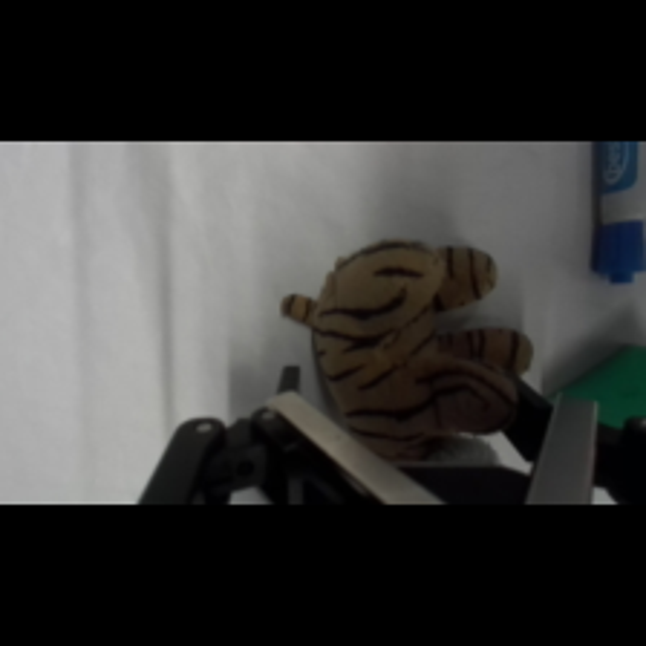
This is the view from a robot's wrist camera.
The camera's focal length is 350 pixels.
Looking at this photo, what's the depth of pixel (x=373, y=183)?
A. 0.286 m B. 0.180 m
B

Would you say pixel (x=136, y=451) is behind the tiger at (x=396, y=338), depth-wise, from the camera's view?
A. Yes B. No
A

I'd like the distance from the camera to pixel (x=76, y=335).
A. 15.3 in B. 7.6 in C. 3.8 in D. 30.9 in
B

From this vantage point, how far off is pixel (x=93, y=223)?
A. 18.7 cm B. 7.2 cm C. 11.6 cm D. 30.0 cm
A

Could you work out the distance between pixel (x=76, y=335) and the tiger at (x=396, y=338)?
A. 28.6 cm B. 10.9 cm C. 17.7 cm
C

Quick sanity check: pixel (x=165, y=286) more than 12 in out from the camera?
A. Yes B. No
B

